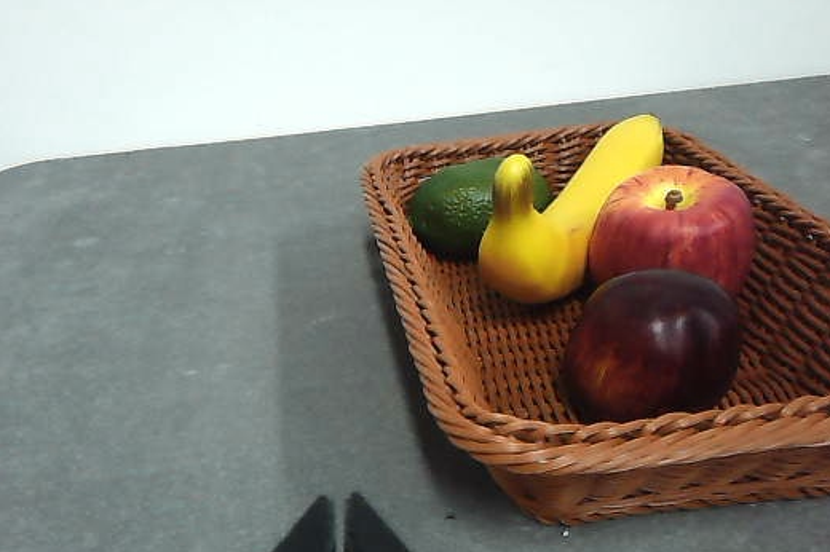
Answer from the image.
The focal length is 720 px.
[request] To get the wicker basket at 648,445 centred in the shot as soon as possible, should the camera turn right or left?
[reply] right
[request] Is it accurate to tell a viewer of this photo that the red apple at 672,222 sits on the right side of the yellow gourd-shaped fruit at 529,246?
[reply] yes
[request] If this photo were rotated a quarter turn counterclockwise, would the green avocado at 465,201 end up below or above the yellow banana at 608,168?
[reply] below
[request] Would sliding the red apple at 672,222 rightward in the image start closing the horizontal gap to the green avocado at 465,201?
[reply] no
[request] Which half of a mirrored copy of this photo contains the part of the wicker basket at 648,445, right or left?
[reply] left
[request] If the photo were rotated a quarter turn clockwise, would the yellow banana at 608,168 end up nearer the top or bottom?
[reply] bottom
